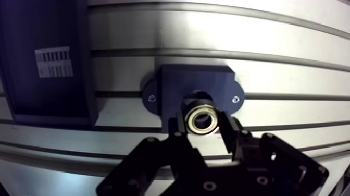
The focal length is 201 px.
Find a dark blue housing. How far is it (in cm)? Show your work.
Pixel: (172, 83)
Opposite edges: (143, 104), (235, 78)
Size in pixels = √((235 - 143)² + (104 - 78)²) = 96 px
Actual size ≈ 10.4 cm
Depth = focal length · actual size / size in pixels = 201 · 10.4 / 96 = 21.8 cm
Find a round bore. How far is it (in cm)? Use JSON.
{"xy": [197, 97], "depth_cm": 18.9}
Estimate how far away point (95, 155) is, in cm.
27.8
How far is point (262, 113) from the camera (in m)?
0.244
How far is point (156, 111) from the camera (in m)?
0.229
